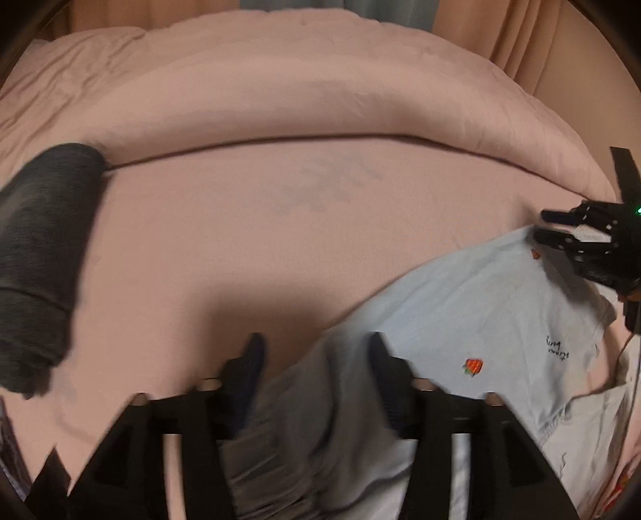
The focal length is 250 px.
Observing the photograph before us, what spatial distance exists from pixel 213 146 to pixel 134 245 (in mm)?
123

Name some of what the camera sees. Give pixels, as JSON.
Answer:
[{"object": "pants", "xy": [461, 320]}, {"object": "dark roll", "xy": [36, 260]}]

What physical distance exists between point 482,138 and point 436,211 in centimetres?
17.0

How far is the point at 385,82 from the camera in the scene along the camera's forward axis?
0.185 metres

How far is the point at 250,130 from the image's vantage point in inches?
7.81

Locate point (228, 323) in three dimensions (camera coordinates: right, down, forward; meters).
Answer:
(-0.052, 0.029, 0.131)

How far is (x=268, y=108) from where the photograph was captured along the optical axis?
0.186 metres

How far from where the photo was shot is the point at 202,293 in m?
0.137

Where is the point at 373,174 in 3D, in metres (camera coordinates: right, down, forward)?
(0.045, -0.084, 0.197)

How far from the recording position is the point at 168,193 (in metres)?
0.172

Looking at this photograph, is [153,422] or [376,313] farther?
[376,313]

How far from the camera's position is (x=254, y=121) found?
193 millimetres

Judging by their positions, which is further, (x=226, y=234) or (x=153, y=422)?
(x=226, y=234)

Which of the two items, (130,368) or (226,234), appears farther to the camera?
(226,234)

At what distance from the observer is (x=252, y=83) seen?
17.0 cm

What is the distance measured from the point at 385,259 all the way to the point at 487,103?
27.6cm

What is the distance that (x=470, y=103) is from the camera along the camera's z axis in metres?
0.203

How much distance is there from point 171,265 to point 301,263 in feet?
0.286
